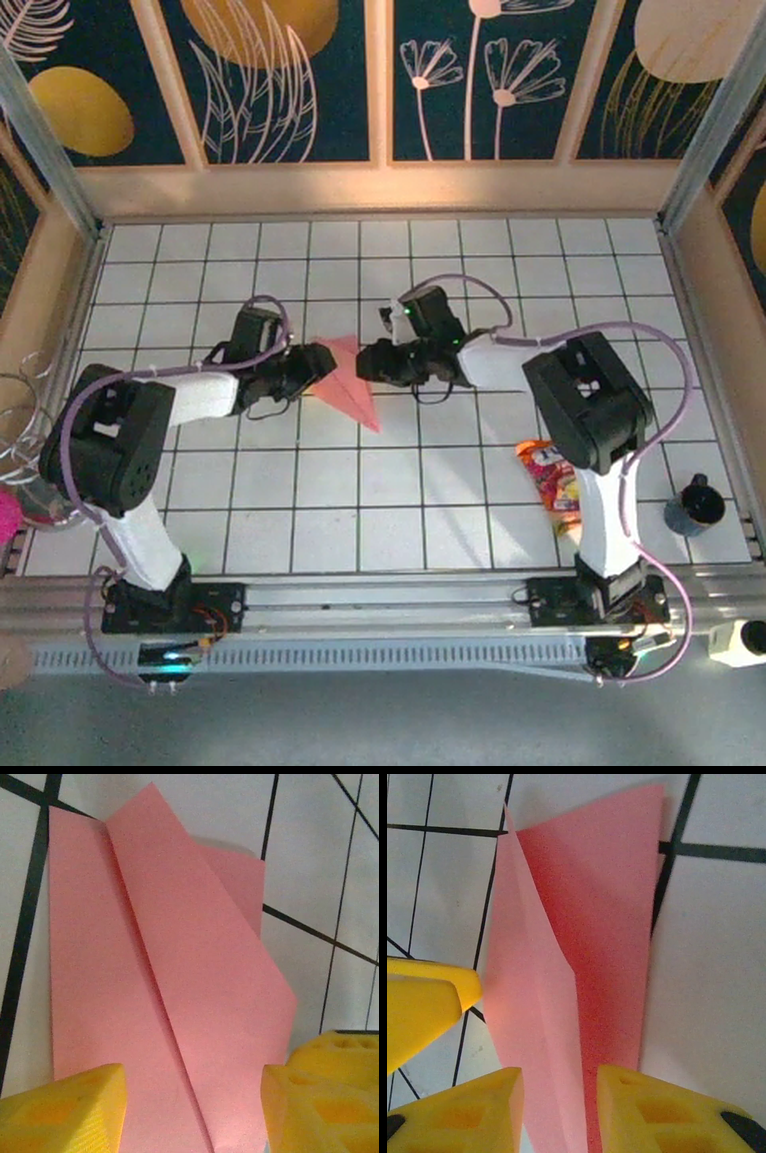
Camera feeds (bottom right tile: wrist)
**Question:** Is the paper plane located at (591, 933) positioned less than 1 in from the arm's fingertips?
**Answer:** no

